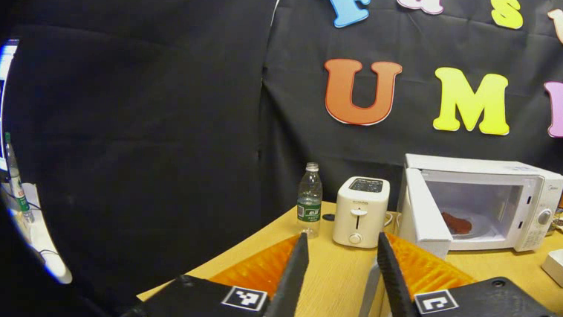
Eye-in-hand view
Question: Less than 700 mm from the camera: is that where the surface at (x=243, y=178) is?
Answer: No.

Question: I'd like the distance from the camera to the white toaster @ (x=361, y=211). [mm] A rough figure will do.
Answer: About 493 mm.

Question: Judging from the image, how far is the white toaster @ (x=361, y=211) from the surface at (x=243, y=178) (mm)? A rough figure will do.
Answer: About 564 mm.

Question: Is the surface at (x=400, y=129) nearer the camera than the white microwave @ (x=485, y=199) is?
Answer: No.

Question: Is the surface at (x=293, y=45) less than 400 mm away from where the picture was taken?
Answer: No.

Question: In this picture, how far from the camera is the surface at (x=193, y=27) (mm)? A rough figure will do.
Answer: About 654 mm.

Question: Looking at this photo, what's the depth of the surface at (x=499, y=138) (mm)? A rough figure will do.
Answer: About 623 mm.

